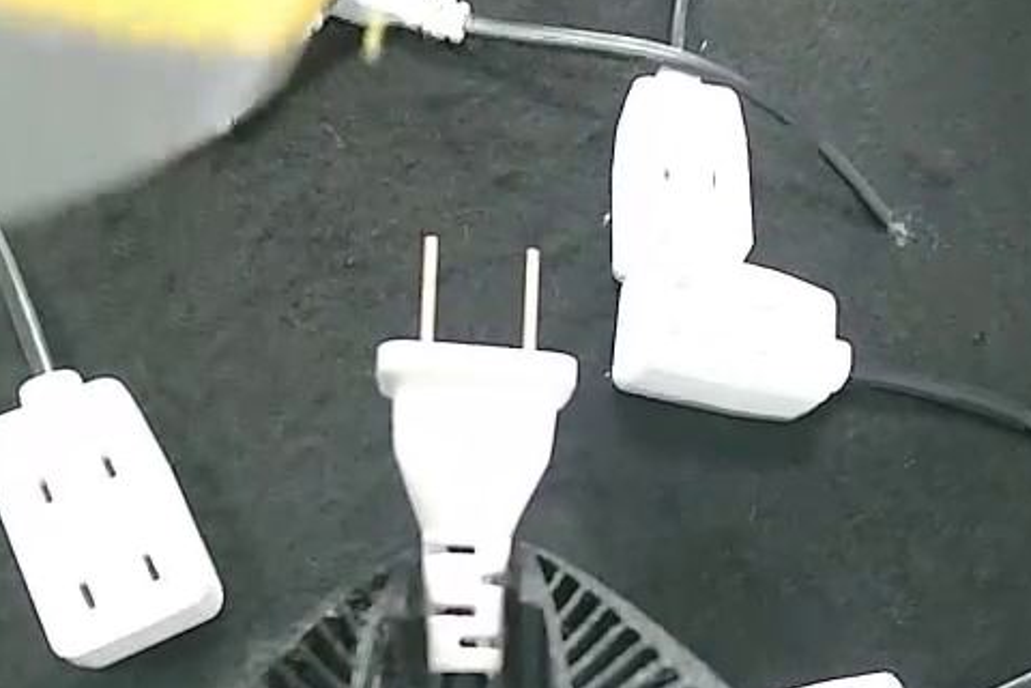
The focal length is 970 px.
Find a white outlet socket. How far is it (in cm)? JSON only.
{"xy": [97, 525], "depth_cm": 18.4}
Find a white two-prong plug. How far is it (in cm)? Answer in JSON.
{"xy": [475, 403], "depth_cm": 12.9}
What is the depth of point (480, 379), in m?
0.128
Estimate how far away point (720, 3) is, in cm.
27.9
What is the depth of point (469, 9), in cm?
26.0
